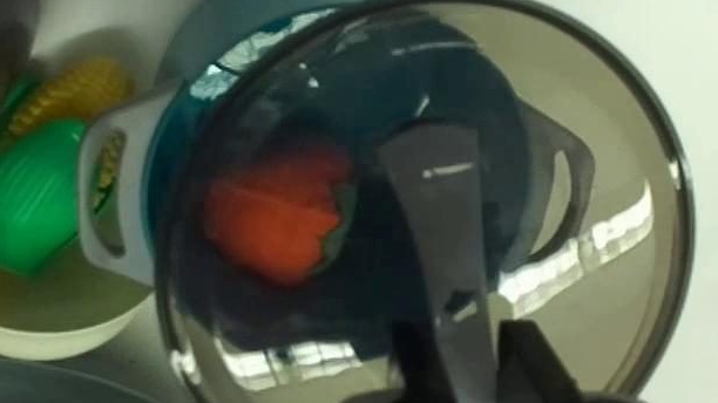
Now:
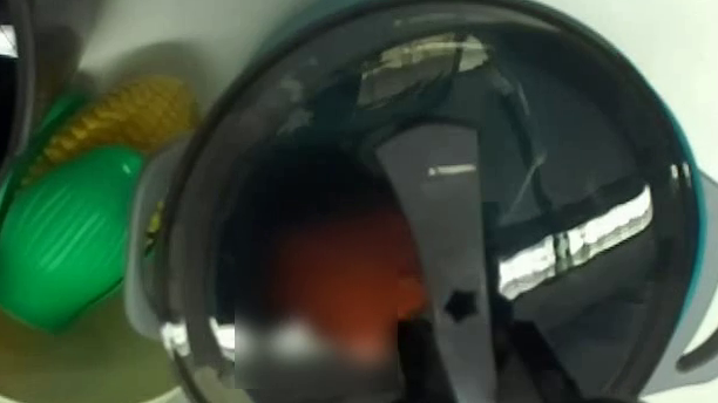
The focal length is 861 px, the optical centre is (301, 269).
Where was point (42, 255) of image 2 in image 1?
[14, 212]
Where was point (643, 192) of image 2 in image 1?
moved
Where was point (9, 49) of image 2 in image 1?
out of view
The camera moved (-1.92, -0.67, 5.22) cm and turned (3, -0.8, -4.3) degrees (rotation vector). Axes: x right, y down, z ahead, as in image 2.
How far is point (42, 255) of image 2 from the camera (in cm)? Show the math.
Match in image 1: (14, 212)
Lens distortion: small
Without the rotation = (14, 212) rotated by (-3, 0.8, 4.3) degrees = (31, 237)
Shift in y = 237 - 255 = -18 px
Pixels from centre = 237 - 269 = -32 px
Depth = (focal length * move down - pixels from centre * move ahead) / shift = (861 * (-0.67) - (-32) * 5.22) / (-18) = (-576.87 - (-167.04)) / (-18) = -409.83 / (-18) = 22.8 cm
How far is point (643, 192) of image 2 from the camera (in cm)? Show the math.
Match in image 1: it moved, so can't triangulate
Depth ≈ 17.9 cm
